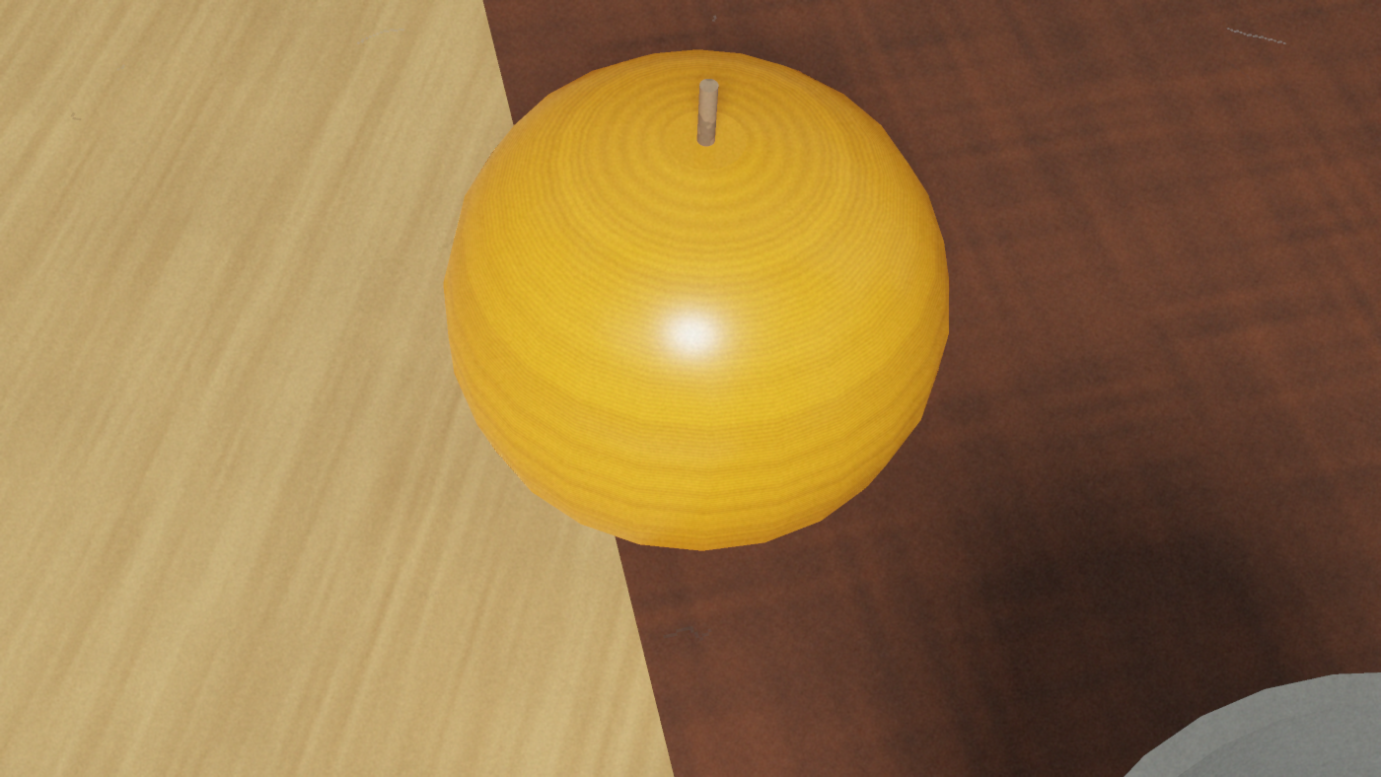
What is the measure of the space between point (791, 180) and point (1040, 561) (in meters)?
0.086

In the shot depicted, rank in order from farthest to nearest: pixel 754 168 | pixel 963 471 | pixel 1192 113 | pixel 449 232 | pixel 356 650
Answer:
pixel 1192 113, pixel 449 232, pixel 963 471, pixel 356 650, pixel 754 168

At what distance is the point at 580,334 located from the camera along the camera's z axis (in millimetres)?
210

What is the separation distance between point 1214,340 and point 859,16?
0.104 meters

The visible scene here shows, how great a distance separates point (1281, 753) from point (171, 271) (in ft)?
0.710

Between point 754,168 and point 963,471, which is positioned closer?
point 754,168

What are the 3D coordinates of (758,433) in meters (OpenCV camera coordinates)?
(0.009, 0.006, 0.212)

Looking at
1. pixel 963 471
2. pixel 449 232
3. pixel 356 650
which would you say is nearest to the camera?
pixel 356 650

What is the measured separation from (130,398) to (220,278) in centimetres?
2.9

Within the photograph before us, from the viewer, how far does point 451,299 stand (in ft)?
0.758

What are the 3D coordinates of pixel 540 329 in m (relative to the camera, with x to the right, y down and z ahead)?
(-0.020, -0.008, 0.212)

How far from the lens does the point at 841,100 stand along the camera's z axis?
0.232 metres

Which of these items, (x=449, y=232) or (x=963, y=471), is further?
(x=449, y=232)

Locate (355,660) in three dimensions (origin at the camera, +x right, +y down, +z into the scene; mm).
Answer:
(-53, 43, 247)

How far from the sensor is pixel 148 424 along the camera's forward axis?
27.1 centimetres

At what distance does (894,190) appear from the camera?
222mm

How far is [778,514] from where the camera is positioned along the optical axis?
22.5 centimetres

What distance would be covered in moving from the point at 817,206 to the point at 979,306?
8.7cm

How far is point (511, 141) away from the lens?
0.229 meters

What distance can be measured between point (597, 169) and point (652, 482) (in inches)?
1.72

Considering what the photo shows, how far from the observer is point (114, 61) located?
0.321 m

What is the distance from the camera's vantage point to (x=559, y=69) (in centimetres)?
32.3
